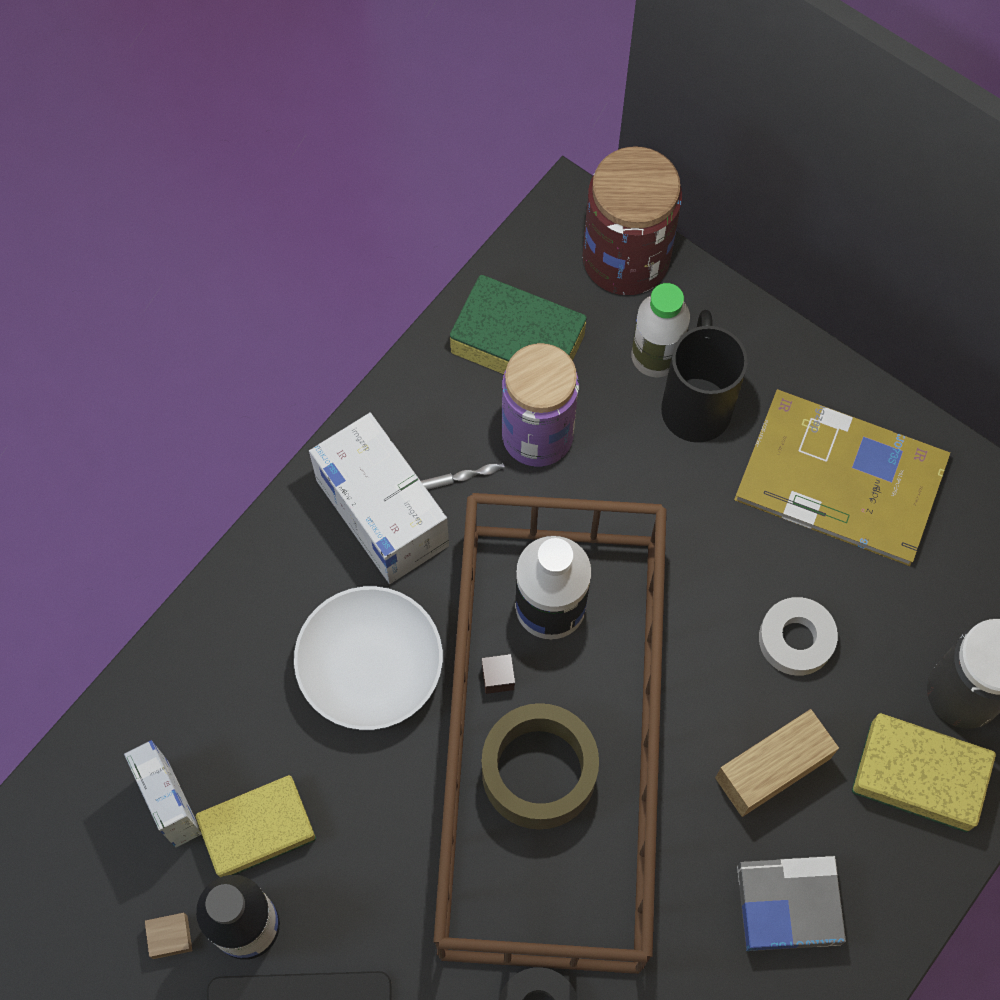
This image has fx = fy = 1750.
In this image, the depth of the book located at (843, 477) is roughly 1.67 m.
The bottle located at (659, 329) sits 1.64 m from the camera.
The sponge located at (255, 827) lies at roughly 1.54 m from the camera.
The depth of pixel (59, 928) is 1.53 m.
From the lens, pixel (218, 987) is about 1.51 m away.
Pixel (896, 495) has a depth from the camera of 1.67 m.
The photo places pixel (351, 449) at a depth of 1.61 m.
The distance from the camera to pixel (528, 530) is 1.65 m.
